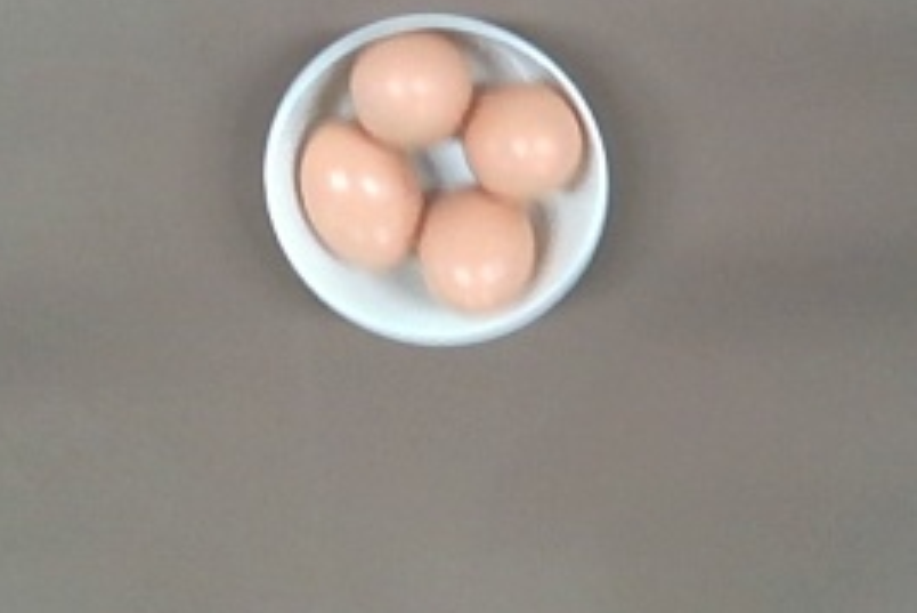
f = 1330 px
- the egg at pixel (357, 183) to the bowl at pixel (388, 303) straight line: 0.05 meters
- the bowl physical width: 0.12 meters
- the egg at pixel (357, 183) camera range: 0.46 meters
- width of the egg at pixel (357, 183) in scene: 0.05 meters
